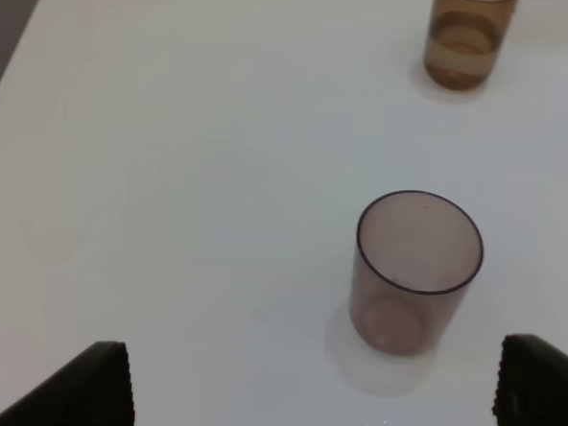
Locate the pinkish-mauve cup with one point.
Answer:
[416, 274]

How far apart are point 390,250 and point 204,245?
13.2 centimetres

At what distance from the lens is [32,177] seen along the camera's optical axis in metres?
0.444

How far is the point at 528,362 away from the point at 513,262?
1.047 ft

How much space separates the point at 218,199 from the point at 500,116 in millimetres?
249

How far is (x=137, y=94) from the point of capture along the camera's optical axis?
19.93 inches

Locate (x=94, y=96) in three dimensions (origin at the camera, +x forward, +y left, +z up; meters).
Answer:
(0.504, 0.162, 0.100)

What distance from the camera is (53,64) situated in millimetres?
529

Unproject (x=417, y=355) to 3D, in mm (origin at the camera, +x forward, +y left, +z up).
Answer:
(356, -81, -87)

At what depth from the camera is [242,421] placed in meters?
0.331

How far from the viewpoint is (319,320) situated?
37.0 cm

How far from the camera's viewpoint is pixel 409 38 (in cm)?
56.1

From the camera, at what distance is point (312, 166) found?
455mm

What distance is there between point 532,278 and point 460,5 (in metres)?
0.217

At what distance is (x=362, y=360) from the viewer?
0.354m

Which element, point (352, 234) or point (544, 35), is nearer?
point (352, 234)

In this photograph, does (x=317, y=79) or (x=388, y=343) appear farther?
(x=317, y=79)
